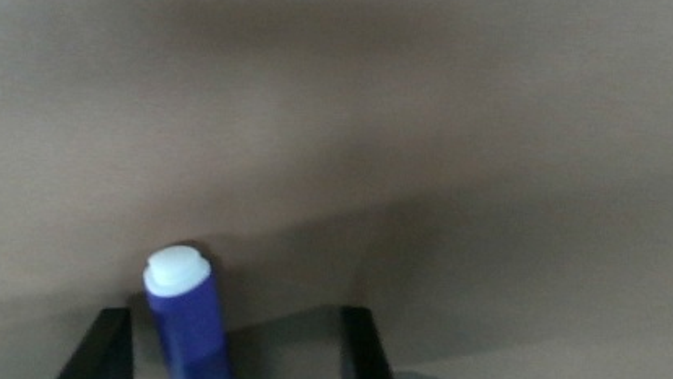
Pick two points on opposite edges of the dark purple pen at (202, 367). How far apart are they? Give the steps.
Real size ≈ 1.4 cm
Edge pixels: (170, 374), (229, 362)
Size in pixels = √((229 - 170)² + (374 - 362)²) = 60 px
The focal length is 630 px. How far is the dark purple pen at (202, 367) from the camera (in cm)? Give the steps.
Distance = focal length × real size / size in pixels = 630 × 1.4 / 60 = 14.7 cm
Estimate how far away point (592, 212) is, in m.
0.14
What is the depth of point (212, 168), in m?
0.14
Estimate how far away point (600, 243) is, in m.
0.14
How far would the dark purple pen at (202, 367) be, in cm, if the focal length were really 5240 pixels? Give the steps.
Distance = focal length × real size / size in pixels = 5240 × 1.4 / 60 = 122.3 cm
